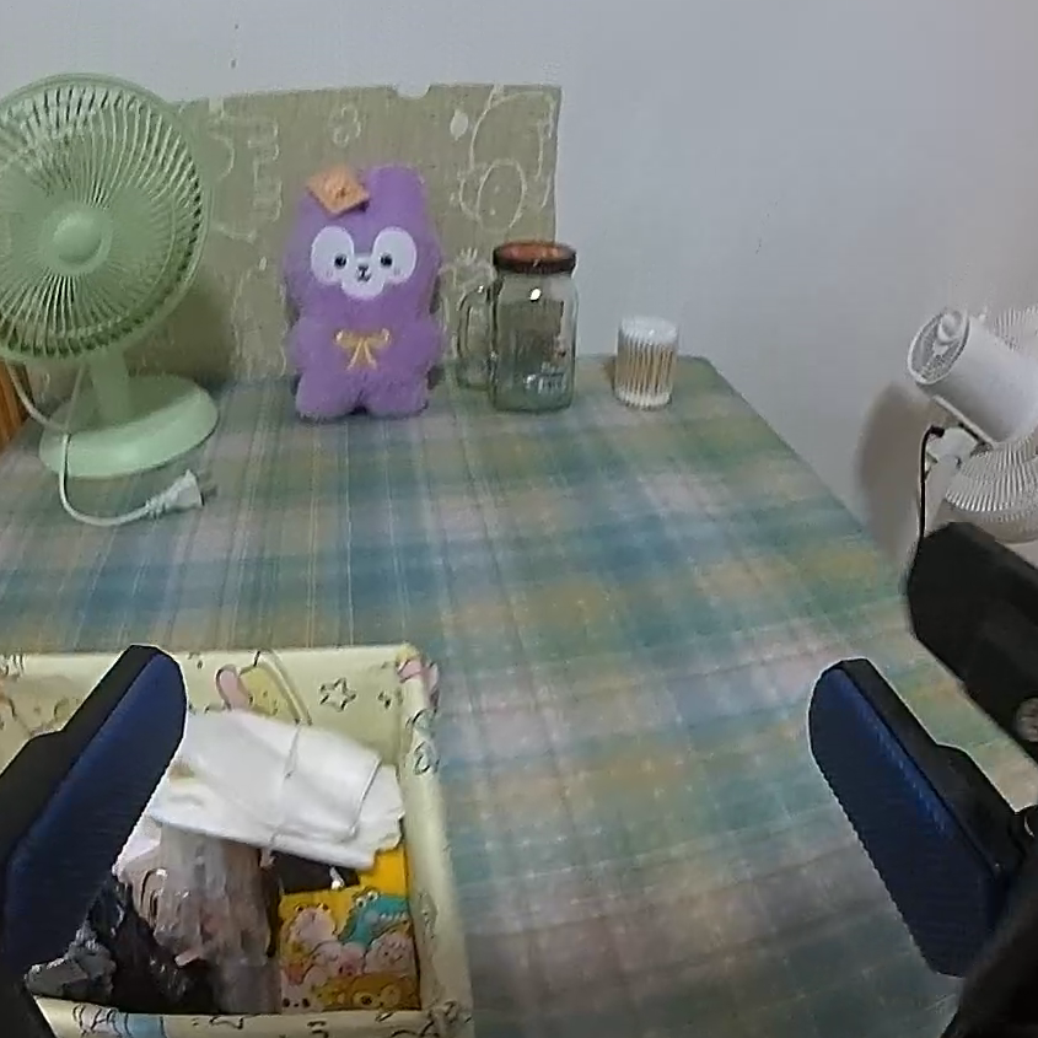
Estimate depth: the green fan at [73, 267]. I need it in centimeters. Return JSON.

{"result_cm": 46.1}

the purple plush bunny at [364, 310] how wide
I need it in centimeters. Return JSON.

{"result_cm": 13.6}

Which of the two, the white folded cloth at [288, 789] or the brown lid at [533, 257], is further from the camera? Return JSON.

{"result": "brown lid"}

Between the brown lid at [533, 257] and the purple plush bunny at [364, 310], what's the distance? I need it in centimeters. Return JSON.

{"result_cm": 15.2}

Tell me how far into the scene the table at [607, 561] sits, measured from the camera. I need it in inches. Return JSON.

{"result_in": 19.4}

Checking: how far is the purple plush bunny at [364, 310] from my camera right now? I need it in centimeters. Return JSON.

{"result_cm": 63.5}

